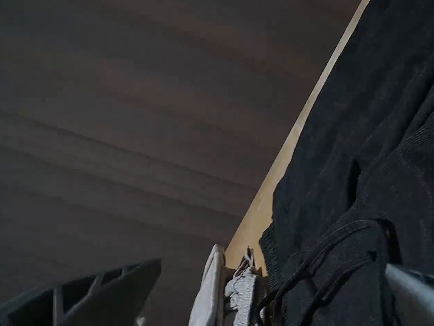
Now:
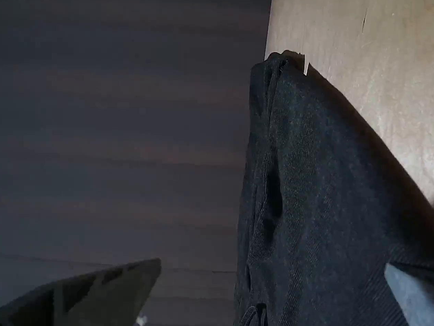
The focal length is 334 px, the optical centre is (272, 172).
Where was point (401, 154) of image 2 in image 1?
out of view
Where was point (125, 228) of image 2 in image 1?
[115, 99]
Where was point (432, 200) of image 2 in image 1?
out of view
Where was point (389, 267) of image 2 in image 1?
on the gripper
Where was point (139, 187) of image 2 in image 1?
[145, 53]
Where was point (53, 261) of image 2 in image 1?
[21, 118]
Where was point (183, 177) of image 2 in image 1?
[200, 56]
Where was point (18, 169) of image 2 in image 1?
out of view
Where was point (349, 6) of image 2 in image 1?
out of view
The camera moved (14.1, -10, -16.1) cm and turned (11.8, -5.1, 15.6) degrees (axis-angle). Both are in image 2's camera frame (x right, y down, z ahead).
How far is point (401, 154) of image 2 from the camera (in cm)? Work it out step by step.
Match in image 1: out of view, so can't triangulate
Depth ≈ 14.9 cm
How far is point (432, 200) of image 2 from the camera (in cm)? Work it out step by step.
Match in image 1: out of view, so can't triangulate
Depth ≈ 12.6 cm
